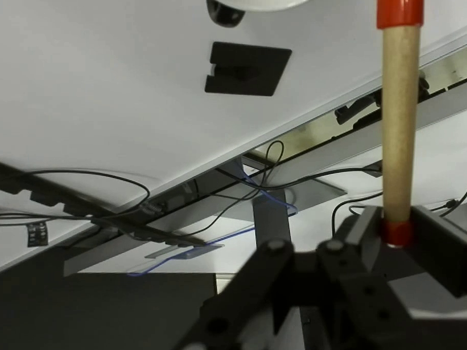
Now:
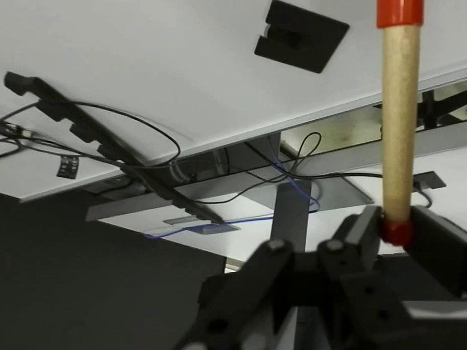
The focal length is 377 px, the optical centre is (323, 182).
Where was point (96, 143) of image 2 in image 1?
[61, 204]
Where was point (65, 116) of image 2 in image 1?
[23, 188]
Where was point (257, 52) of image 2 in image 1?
[207, 90]
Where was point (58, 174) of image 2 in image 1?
[29, 244]
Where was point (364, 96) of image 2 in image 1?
[318, 106]
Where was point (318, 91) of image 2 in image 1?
[273, 110]
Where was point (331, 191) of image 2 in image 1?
[305, 193]
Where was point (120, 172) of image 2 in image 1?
[91, 224]
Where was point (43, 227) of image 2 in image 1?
[21, 294]
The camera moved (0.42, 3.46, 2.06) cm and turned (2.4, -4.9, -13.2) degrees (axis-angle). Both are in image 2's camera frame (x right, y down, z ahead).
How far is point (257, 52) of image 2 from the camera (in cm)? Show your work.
Match in image 1: (207, 90)
Lens distortion: small
Corrected for the turn = (207, 90) rotated by (-2.4, 4.9, 13.2) degrees = (264, 88)
Parallax in y = 88 - 52 = 36 px
Pixels from centre = 88 - 182 = -94 px
Depth = (focal length * move down - pixels from centre * move ahead) / parallax = (377 * 3.46 - (-94) * 2.06) / 36 = (1304.42 - (-193.64)) / 36 = 1498.06 / 36 = 41.6 cm
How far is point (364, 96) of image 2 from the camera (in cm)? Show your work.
Match in image 1: (318, 106)
Lens distortion: small
Corrected for the turn = (318, 106) rotated by (-2.4, 4.9, 13.2) degrees = (366, 126)
Parallax in y = 126 - 96 = 30 px
Pixels from centre = 126 - 182 = -56 px
Depth = (focal length * move down - pixels from centre * move ahead) / parallax = (377 * 3.46 - (-56) * 2.06) / 30 = (1304.42 - (-115.36)) / 30 = 1419.78 / 30 = 47.3 cm
